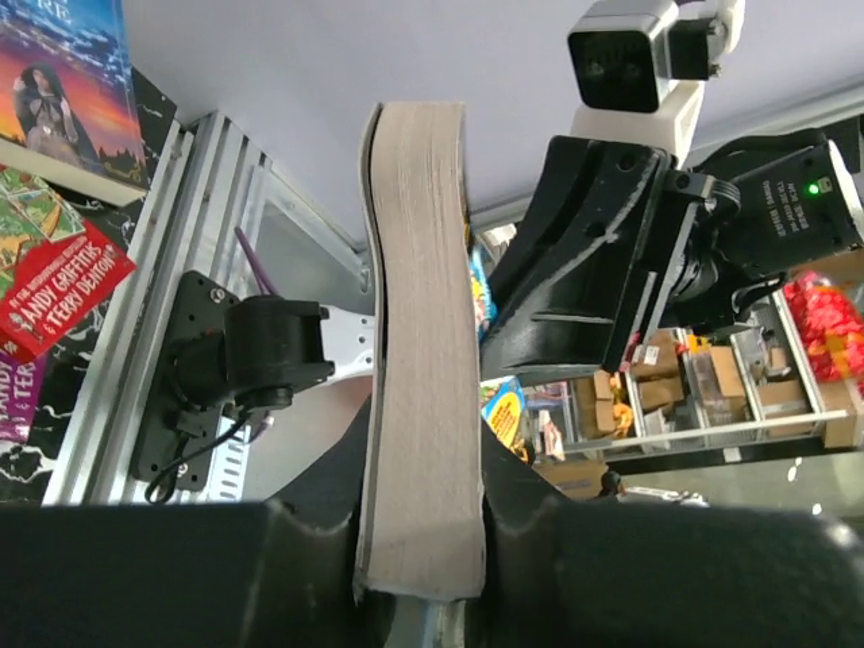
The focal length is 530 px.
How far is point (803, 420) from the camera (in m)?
2.949
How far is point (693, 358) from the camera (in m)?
3.444
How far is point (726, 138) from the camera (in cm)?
61.7
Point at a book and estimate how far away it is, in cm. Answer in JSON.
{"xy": [421, 543], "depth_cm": 7.9}
